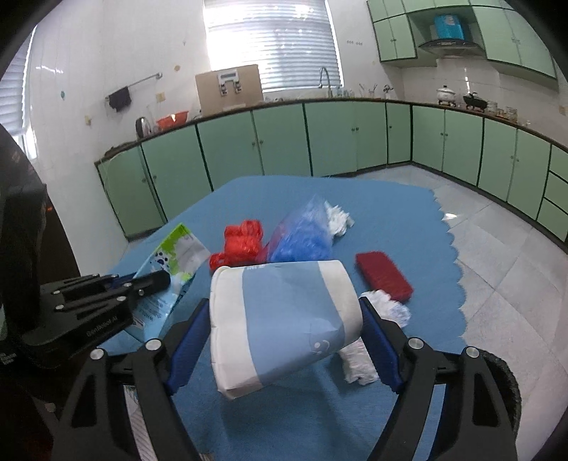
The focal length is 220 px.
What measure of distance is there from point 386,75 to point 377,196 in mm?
2936

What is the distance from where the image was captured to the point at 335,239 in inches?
12.58

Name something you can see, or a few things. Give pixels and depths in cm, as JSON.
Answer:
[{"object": "blue table", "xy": [391, 220], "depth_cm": 33.5}, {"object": "blue-and-white paper cup", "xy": [280, 319], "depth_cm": 9.8}]

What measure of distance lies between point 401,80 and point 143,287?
11.658 feet

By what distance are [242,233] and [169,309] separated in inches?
6.29

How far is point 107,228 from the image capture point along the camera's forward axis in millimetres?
1254

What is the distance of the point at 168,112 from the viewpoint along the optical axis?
157.8 centimetres

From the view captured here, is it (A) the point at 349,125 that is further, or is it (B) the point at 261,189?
(A) the point at 349,125

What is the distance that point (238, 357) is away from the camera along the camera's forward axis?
8.6 cm

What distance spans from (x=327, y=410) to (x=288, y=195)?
16.73 inches

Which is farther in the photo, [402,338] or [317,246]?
[317,246]

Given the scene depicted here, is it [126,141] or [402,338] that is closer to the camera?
[402,338]

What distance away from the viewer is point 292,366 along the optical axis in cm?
8.9

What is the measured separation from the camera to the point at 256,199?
0.493 m

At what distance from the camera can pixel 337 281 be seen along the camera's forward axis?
10.9cm

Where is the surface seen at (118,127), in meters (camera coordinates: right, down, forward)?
(-1.605, -1.101, 1.427)

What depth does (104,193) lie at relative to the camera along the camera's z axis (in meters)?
1.265

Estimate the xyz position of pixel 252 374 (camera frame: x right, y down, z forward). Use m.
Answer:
(-0.014, 0.059, 0.083)
